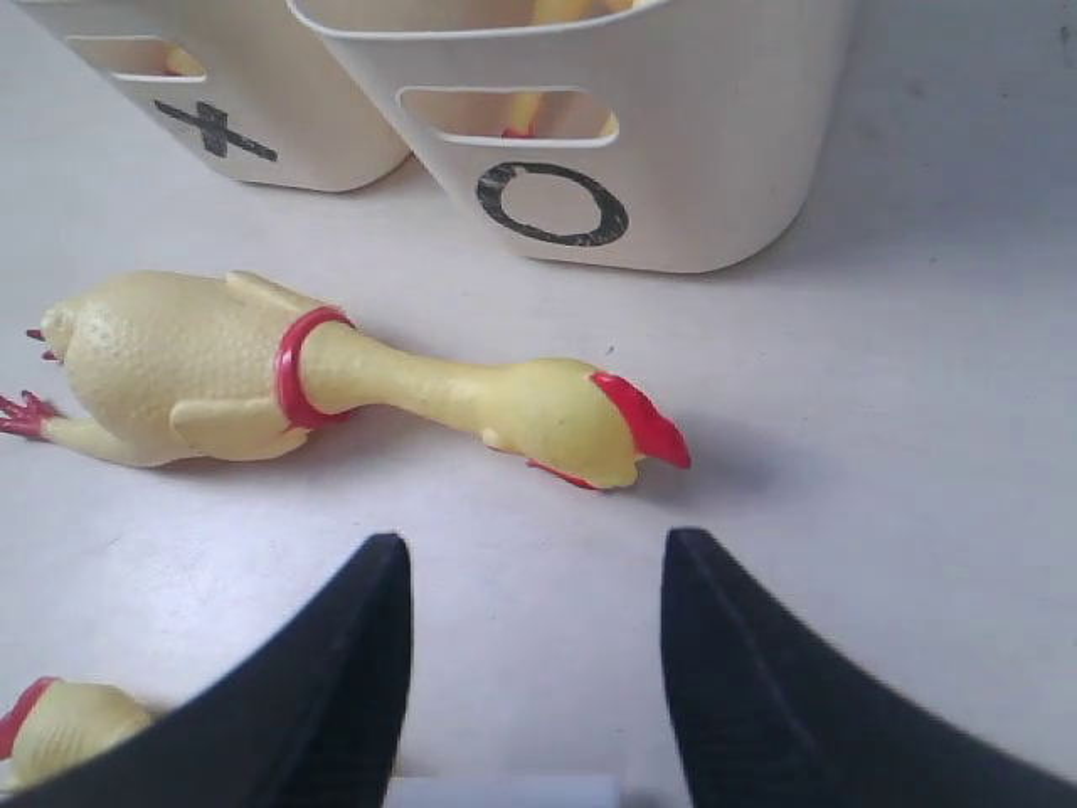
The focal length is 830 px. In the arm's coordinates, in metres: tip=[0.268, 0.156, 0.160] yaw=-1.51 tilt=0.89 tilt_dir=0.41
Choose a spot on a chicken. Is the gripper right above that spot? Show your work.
Chicken: at (189, 366)
Where the gripper would land: (730, 700)
Error right in the image ≈ -0.199 m
Error up in the image ≈ 0.126 m
Image right, in the arm's axes = (cos(yaw), sin(yaw)) = (cos(-1.51), sin(-1.51)) = (0.061, -0.998)
Image up, in the arm's axes = (-sin(yaw), cos(yaw)) = (0.998, 0.061)
Move = error right × image right + error up × image up = -0.199 × (0.061, -0.998) + 0.126 × (0.998, 0.061) = (0.114, 0.206) m
Goal = tip + move = (0.268, 0.156) + (0.114, 0.206) = (0.382, 0.362) m
Distance to move = √(0.114² + 0.206²) = 0.235 m
Lined up (within 0.02 m)? 0.235 ≥ 0.02, so no
